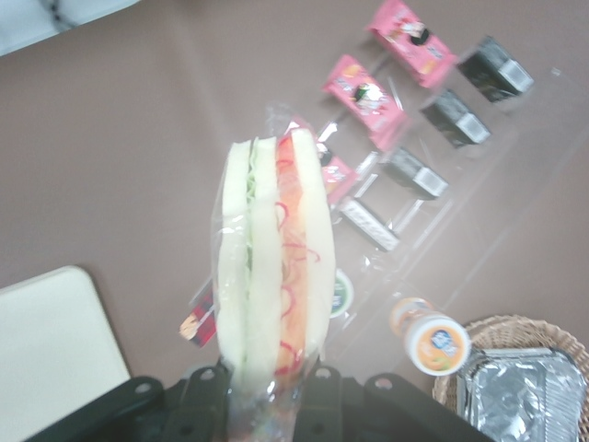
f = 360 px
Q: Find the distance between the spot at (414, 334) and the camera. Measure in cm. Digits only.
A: 32.5
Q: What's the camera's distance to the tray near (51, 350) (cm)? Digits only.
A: 56.1
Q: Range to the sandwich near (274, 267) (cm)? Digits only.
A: 13.2
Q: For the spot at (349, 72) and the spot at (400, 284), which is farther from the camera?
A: spot at (400, 284)
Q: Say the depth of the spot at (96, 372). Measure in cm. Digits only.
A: 56.3
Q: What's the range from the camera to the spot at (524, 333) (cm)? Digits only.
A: 51.6
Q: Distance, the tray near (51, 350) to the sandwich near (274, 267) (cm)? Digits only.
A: 60.7
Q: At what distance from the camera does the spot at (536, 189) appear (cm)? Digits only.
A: 53.9
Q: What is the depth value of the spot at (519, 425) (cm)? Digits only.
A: 51.4
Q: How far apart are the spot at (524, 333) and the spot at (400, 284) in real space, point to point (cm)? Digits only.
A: 18.8
